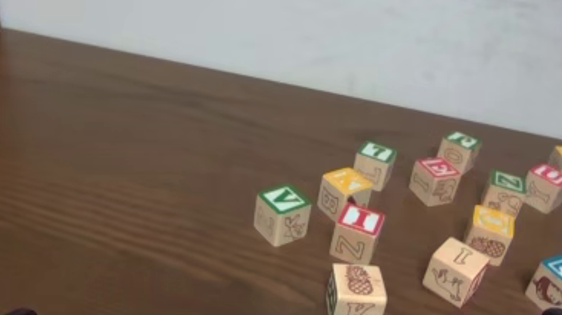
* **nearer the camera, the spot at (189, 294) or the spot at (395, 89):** the spot at (189, 294)
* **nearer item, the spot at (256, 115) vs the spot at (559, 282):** the spot at (559, 282)
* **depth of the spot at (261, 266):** 347 mm
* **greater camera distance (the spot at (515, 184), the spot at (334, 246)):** the spot at (515, 184)
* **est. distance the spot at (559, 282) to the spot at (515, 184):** 116 mm
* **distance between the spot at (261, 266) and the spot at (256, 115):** 235 mm
